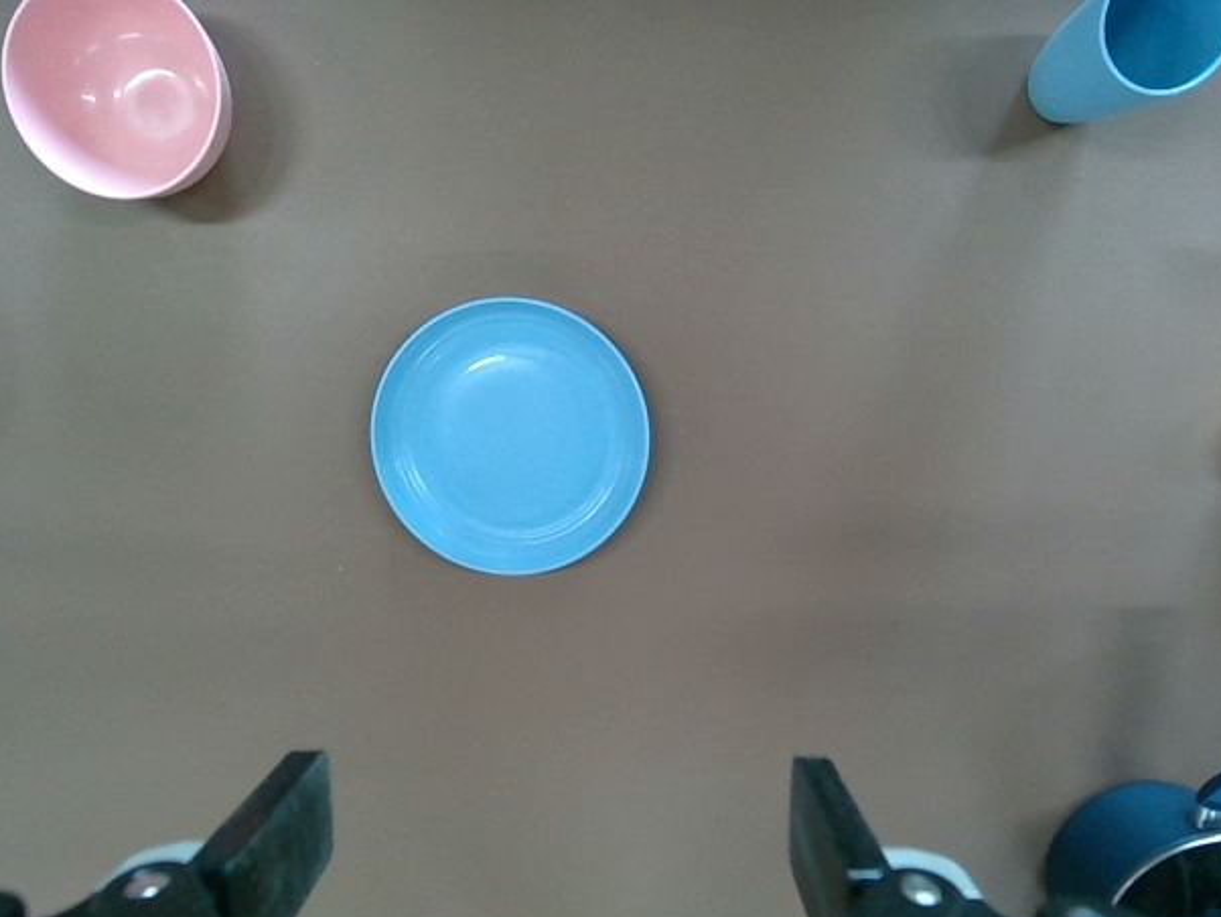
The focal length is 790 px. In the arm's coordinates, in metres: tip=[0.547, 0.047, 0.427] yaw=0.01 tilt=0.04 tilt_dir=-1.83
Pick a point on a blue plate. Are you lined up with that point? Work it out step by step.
Blue plate: at (508, 414)
Spot straight below the gripper: (605, 484)
Error right in the picture ≈ -0.070 m
Error up in the picture ≈ 0.052 m
Picture right, in the arm's axes = (cos(yaw), sin(yaw)) = (cos(0.01), sin(0.01)) = (1.000, 0.010)
Picture up, in the arm's axes = (-sin(yaw), cos(yaw)) = (-0.010, 1.000)
Move = error right * picture right + error up * picture up = -0.070 * (1.000, 0.010) + 0.052 * (-0.010, 1.000) = (-0.071, 0.051) m
New position = tip + move = (0.547, 0.047) + (-0.071, 0.051) = (0.476, 0.098) m
Length of the move = sqrt((-0.071)^2 + 0.051^2) = 0.087 m
Lined up (within 0.02 m)? 0.087 >= 0.02, so no
